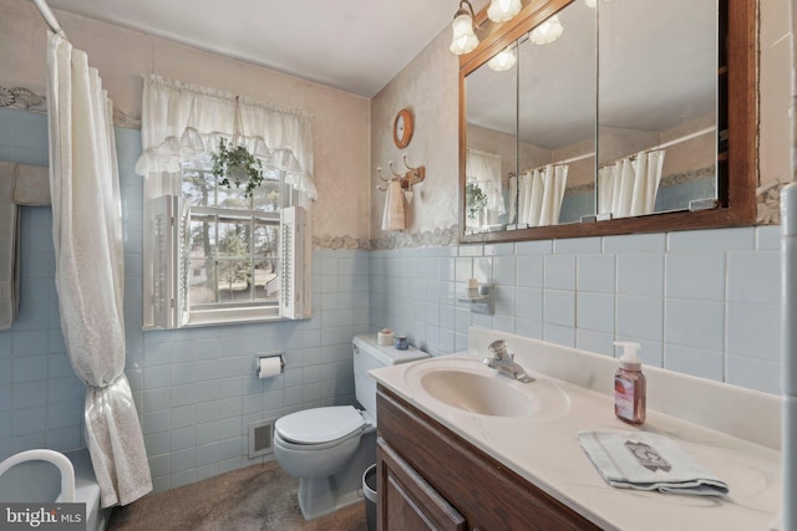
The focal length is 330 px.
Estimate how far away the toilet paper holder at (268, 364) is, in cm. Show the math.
Edge pixels: (255, 365), (285, 365)
True size ≈ 17.9 cm
Size in the image = 285 - 255 = 30 px
Depth = focal length * true size / size in the image = 330 * 17.9 / 30 = 196.9 cm
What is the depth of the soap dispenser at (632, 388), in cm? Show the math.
Edge pixels: (630, 341), (630, 424)
True size ≈ 19.3 cm
Size in the image = 424 - 341 = 83 px
Depth = focal length * true size / size in the image = 330 * 19.3 / 83 = 76.7 cm
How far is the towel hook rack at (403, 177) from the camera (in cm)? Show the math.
Edge pixels: (376, 171), (425, 171)
True size ≈ 27.6 cm
Size in the image = 425 - 376 = 49 px
Depth = focal length * true size / size in the image = 330 * 27.6 / 49 = 185.9 cm
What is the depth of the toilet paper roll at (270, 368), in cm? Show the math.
Edge pixels: (257, 366), (283, 366)
True size ≈ 15.7 cm
Size in the image = 283 - 257 = 26 px
Depth = focal length * true size / size in the image = 330 * 15.7 / 26 = 199.3 cm
